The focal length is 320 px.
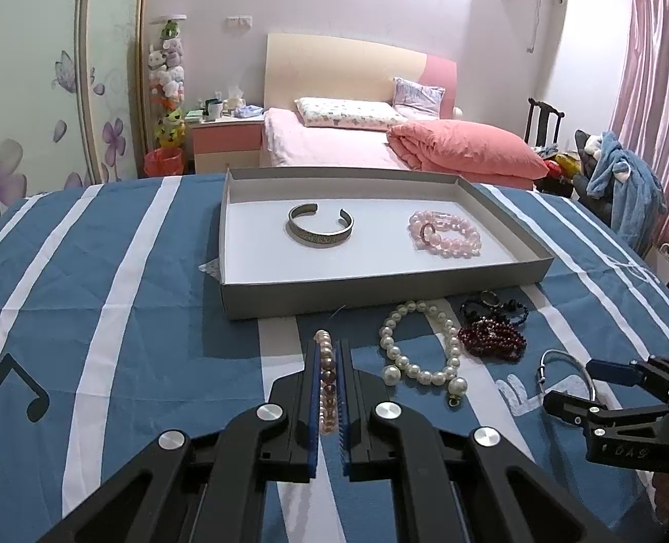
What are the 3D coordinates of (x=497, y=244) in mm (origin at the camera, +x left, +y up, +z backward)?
(-197, 32, -350)

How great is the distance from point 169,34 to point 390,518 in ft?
7.33

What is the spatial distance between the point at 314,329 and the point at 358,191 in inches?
8.91

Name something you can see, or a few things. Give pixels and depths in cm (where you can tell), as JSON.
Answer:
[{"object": "cuff", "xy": [321, 224], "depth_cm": 33.0}, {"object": "pink pearl bracelet", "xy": [327, 382]}]

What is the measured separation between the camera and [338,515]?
0.13 meters

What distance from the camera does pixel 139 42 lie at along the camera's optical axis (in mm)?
1342

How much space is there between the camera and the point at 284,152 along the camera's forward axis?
1355mm

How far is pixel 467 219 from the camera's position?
0.39 metres

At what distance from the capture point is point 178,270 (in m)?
0.25

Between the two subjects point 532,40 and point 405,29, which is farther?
point 532,40

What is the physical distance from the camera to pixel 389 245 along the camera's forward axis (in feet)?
1.04

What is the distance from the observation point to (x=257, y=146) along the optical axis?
1827 millimetres

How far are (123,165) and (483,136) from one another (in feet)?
6.44

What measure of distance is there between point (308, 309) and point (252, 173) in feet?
0.67

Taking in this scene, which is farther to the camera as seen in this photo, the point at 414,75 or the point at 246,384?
the point at 414,75

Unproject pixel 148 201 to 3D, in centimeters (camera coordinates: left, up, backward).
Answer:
(22.7, 8.5, -33.5)

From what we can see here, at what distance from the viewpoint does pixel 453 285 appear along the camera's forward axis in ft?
0.83
